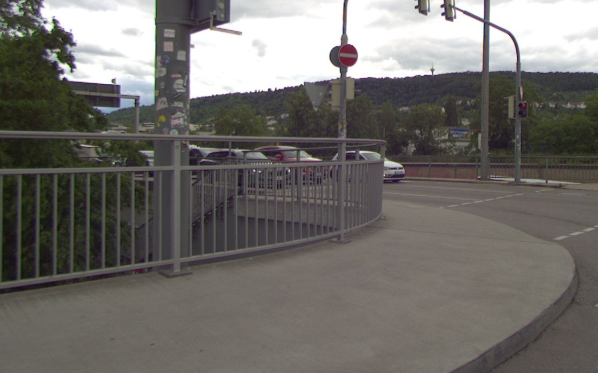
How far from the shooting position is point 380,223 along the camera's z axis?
8.42 meters

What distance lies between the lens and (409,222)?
8646mm

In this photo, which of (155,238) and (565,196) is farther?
(155,238)

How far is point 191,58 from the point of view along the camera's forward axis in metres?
5.59

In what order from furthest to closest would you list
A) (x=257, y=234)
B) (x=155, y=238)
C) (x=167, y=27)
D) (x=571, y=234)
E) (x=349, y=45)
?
(x=155, y=238) > (x=257, y=234) > (x=349, y=45) > (x=571, y=234) > (x=167, y=27)

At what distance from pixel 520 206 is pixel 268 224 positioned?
660 centimetres

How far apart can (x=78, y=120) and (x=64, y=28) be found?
7.44ft

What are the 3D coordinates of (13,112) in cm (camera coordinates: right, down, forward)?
(-624, -159, 1219)

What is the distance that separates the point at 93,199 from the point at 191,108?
137 cm

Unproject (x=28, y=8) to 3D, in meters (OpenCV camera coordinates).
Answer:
(-17.52, -11.22, 35.36)

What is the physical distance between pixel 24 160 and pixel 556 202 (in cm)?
1322

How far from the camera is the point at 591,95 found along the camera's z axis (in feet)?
203

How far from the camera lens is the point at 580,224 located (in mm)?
10090

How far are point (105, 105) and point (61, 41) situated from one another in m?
36.7

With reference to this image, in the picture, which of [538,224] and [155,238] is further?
[155,238]

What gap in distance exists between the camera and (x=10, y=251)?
13.9 m

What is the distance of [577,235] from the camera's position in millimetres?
8800

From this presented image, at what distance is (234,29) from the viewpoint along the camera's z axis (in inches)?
210

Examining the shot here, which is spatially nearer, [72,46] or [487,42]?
[72,46]

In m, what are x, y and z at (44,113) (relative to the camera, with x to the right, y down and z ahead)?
(-5.76, -1.61, 12.52)

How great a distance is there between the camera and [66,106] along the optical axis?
14420 millimetres

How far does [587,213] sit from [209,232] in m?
10.7

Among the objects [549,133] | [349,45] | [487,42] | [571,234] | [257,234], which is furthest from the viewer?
[549,133]
